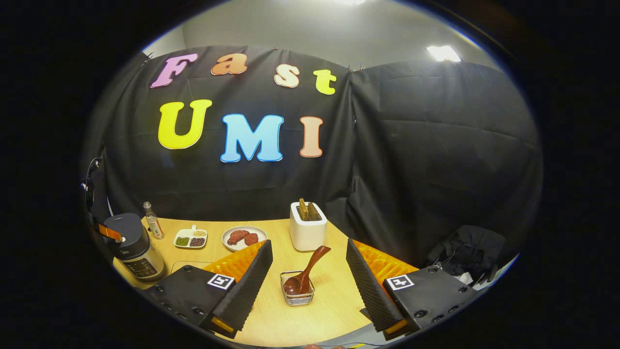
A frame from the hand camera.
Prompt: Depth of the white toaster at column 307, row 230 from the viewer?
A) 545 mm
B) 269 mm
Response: A) 545 mm

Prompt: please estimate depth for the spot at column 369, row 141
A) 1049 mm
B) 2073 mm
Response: A) 1049 mm

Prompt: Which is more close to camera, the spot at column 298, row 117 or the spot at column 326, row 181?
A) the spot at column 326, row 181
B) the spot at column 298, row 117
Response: B) the spot at column 298, row 117

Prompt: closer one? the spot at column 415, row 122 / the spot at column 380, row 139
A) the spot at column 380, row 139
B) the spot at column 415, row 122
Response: B) the spot at column 415, row 122

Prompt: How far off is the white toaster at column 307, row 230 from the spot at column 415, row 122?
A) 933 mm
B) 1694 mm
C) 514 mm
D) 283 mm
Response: A) 933 mm

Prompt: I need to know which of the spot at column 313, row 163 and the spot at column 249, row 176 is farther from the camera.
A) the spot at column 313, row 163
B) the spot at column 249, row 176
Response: A) the spot at column 313, row 163

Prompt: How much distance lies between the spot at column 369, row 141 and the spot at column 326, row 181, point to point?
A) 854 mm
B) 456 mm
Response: B) 456 mm

